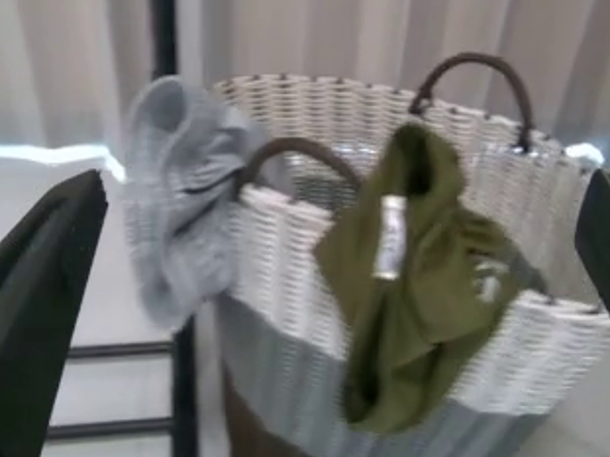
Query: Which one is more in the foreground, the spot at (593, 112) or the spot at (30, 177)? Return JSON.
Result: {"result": "spot at (30, 177)"}
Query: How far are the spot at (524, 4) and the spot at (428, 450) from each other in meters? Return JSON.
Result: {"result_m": 1.1}
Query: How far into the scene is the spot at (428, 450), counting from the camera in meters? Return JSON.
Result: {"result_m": 0.6}
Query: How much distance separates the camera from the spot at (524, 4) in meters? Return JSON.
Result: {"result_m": 1.4}
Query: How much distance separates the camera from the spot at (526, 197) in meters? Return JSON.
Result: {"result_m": 0.7}
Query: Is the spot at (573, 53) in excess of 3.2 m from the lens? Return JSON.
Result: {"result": false}
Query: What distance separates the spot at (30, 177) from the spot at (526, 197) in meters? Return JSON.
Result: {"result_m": 1.1}
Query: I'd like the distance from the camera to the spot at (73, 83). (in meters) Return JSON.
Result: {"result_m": 1.4}
